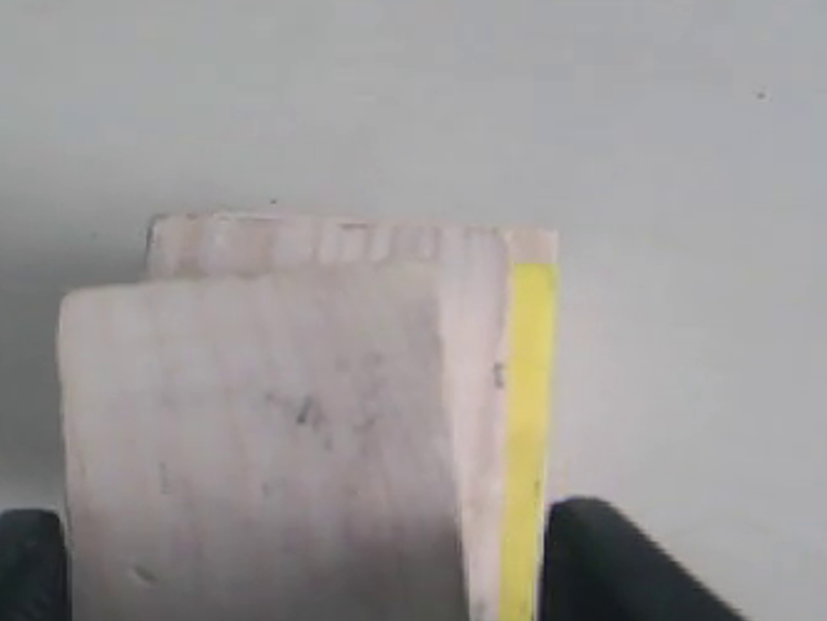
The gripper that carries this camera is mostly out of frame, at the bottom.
[request] Calculate the end-effector-frame translation, excluding approach, that aligns the gripper with the tiniest cube at pixel column 259, row 478.
[reply] Roughly 0.5 centimetres left and 1.2 centimetres up.
